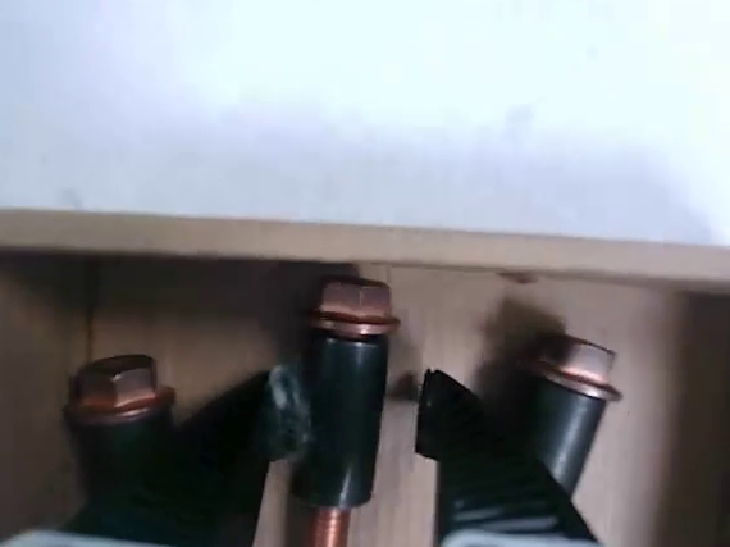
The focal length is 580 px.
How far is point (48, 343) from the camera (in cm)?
11.2
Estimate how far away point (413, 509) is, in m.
0.140
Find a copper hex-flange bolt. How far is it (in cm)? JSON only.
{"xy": [117, 387], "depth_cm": 11.5}
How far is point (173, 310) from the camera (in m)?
0.133
